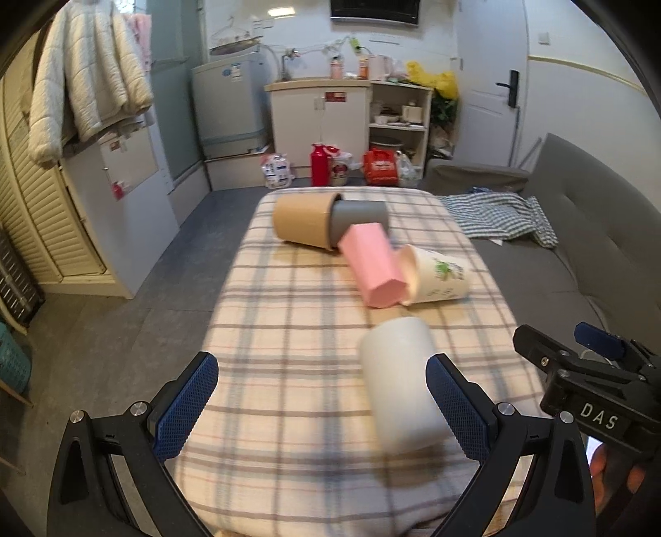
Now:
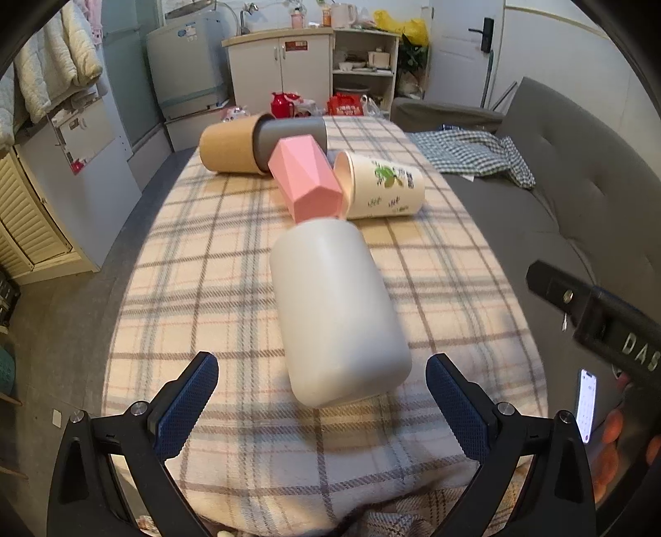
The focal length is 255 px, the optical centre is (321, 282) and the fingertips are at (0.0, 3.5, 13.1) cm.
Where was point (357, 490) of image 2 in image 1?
[414, 513]
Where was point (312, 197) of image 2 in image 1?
[386, 287]
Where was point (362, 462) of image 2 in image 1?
[418, 493]
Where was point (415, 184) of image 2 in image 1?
[465, 276]
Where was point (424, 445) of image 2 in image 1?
[461, 480]
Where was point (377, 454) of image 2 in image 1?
[429, 487]
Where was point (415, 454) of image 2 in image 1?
[455, 486]
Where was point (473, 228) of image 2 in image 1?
[504, 308]
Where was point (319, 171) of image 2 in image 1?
[391, 263]
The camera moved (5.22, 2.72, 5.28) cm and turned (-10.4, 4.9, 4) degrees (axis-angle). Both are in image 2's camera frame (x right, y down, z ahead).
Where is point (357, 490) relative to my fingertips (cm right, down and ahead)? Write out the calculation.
In image 1: (414, 513)
Lens distortion: too large to triangulate
Depth ≈ 11.2 cm
Right of the camera ≈ 2.1 cm
Down from the camera ≈ 12.3 cm
Offset = (right, down, depth) − fingertips = (2.1, 12.3, 11.2) − (0.0, 3.5, 13.1) = (2.1, 8.8, -1.9) cm
Is that point where the fingertips would close? no
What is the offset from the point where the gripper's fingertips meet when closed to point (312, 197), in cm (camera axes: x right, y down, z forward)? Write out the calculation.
In image 1: (386, 287)
Lens distortion: small
Corrected for the turn = (386, 287) rotated by (10.4, -4.9, -4) degrees = (363, 237)
Shift in x = 363 − 312 = 51 px
Pixels from centre = 363 − 321 = 42 px
Depth = (focal length × move right − pixels from centre × move ahead) / shift = (255 × 5.22 − 42 × 5.28) / 51 = (1331.1 − 221.76) / 51 = 1109.34 / 51 = 21.8 cm
Right of the camera ≈ -0.7 cm
Down from the camera ≈ -7.6 cm
Offset = (right, down, depth) − fingertips = (-0.7, -7.6, 21.8) − (0.0, 3.5, 13.1) = (-0.7, -11.1, 8.7) cm
Is that point where the fingertips would close? no
